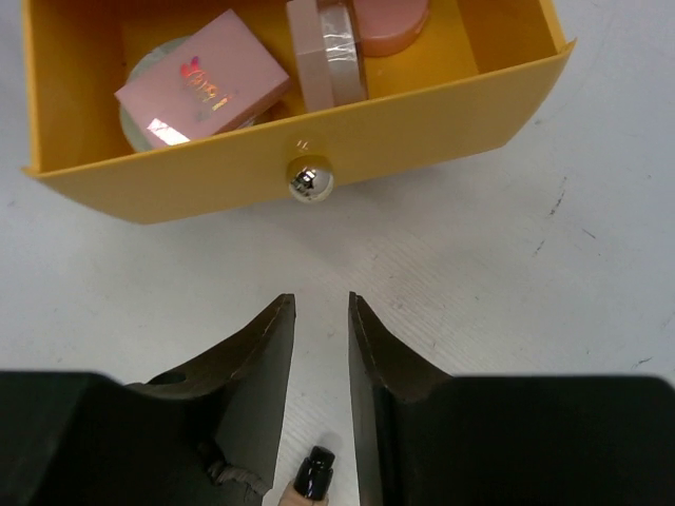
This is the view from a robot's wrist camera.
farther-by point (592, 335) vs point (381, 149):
10.7 centimetres
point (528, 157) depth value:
32.3 centimetres
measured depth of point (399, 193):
32.7 centimetres
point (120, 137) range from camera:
22.8 centimetres
